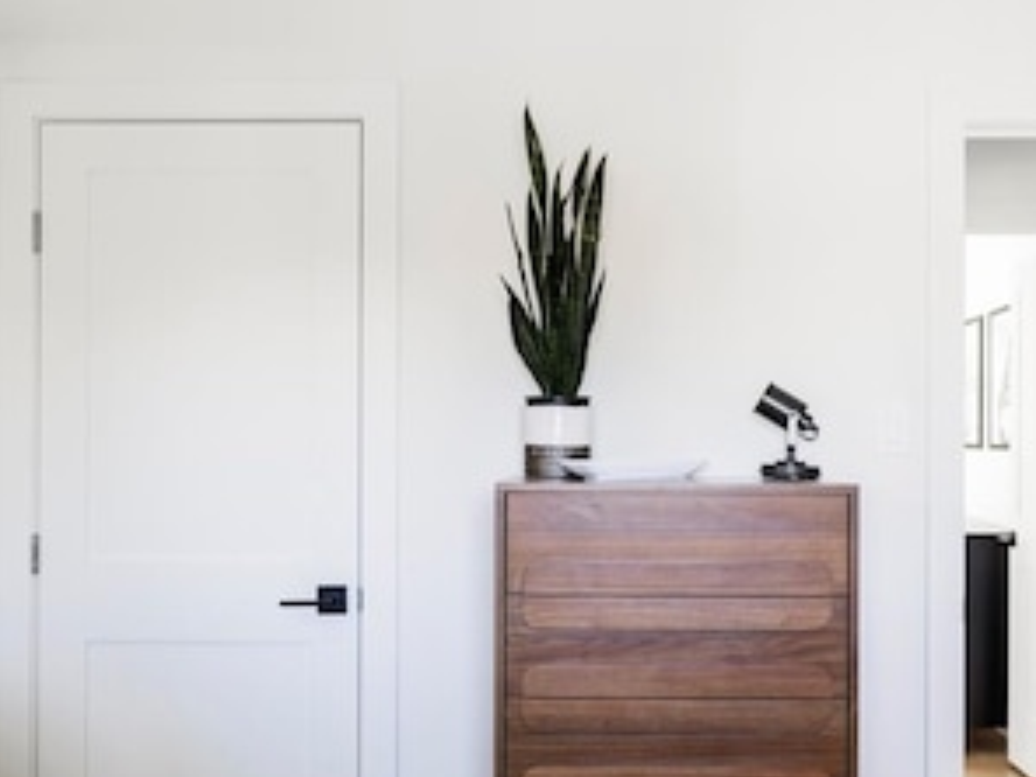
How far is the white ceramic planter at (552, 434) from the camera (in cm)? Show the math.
Opposite edges: (557, 400), (557, 479)
Real size ≈ 17.2 cm
Size in the image = 479 − 400 = 79 px
Focal length ≈ 1150 px
Depth = focal length × real size / size in the image = 1150 × 17.2 / 79 = 250.4 cm
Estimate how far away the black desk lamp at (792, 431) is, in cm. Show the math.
Opposite edges: (776, 383), (781, 482)
Real size ≈ 22.3 cm
Size in the image = √((781 − 776)² + (482 − 383)²) = 99 px
Depth = focal length × real size / size in the image = 1150 × 22.3 / 99 = 259.0 cm
